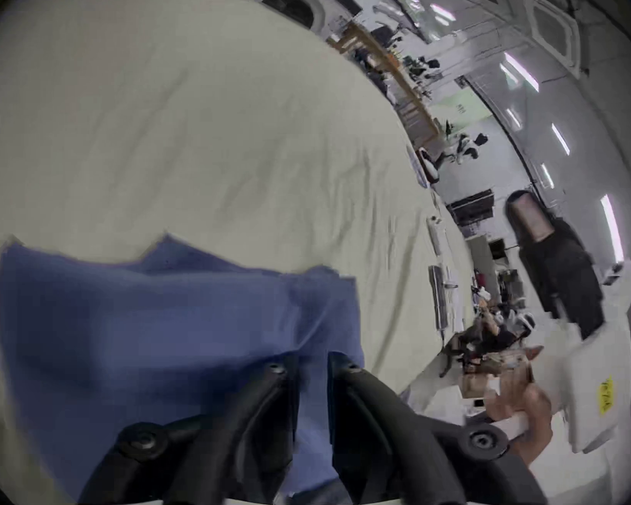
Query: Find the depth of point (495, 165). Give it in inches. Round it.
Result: 136 inches
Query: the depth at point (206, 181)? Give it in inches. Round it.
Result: 6 inches
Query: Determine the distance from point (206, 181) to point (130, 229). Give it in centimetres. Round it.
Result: 7 centimetres
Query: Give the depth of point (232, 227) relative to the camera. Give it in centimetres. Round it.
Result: 17 centimetres
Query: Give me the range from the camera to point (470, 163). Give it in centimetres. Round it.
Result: 380 centimetres
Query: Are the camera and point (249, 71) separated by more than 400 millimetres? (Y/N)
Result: N
